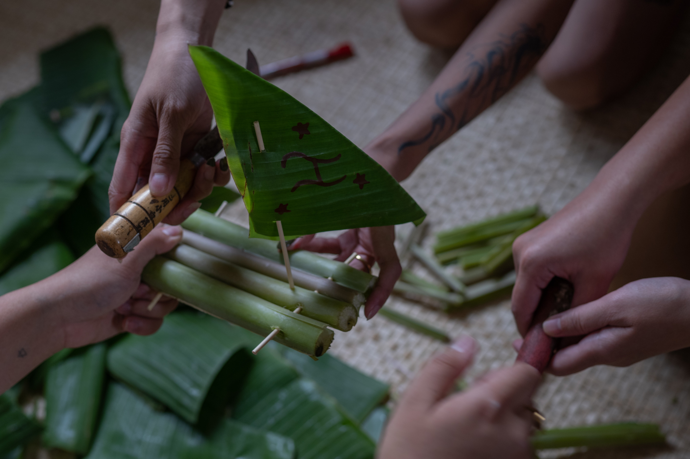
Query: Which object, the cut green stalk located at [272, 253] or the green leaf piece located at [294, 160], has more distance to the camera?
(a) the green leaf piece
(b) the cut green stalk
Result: (b) the cut green stalk
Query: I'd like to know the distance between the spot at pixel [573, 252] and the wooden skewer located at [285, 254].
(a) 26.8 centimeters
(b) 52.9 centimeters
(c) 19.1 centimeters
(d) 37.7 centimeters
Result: (a) 26.8 centimeters
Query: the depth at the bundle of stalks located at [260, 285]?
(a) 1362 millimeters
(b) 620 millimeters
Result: (b) 620 millimeters
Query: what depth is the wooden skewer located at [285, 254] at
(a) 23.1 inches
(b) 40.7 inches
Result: (a) 23.1 inches
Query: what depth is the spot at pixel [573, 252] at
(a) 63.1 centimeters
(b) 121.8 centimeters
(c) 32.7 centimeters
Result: (a) 63.1 centimeters
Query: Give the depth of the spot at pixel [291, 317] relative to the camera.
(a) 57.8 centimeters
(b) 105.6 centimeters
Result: (a) 57.8 centimeters
